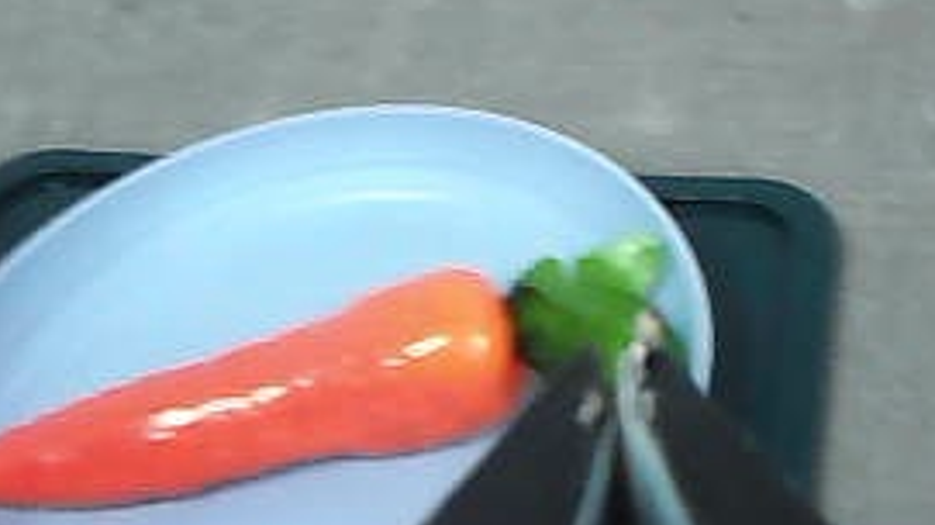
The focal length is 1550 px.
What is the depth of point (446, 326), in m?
0.366
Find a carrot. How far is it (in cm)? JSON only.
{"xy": [401, 371], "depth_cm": 36.4}
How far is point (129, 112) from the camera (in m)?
0.517
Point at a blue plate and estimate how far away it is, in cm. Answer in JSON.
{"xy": [250, 233], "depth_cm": 44.6}
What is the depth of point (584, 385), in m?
0.120
